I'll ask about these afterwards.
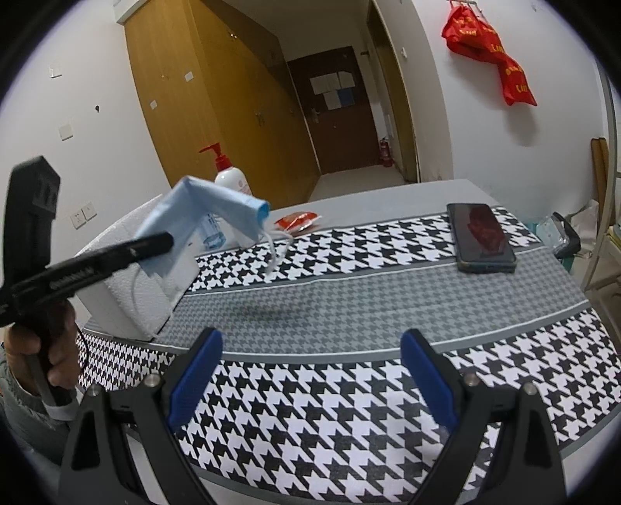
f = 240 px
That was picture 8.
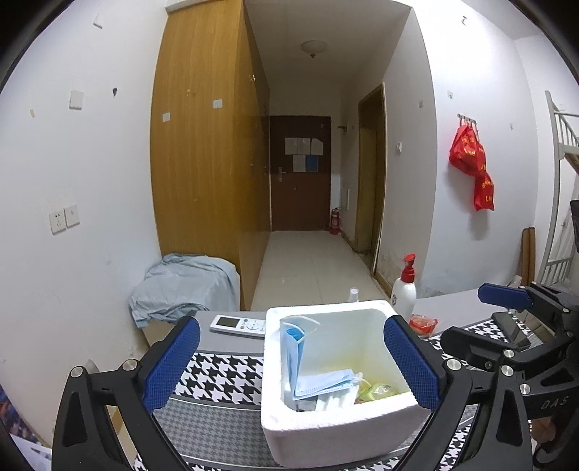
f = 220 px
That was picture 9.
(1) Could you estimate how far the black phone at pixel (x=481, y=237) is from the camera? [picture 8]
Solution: around 0.244 meters
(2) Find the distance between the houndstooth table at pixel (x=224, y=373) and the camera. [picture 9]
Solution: around 0.359 meters
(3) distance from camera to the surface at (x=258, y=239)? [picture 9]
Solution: around 2.374 meters
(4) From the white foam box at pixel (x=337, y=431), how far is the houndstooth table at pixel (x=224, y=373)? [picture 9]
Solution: around 0.284 meters
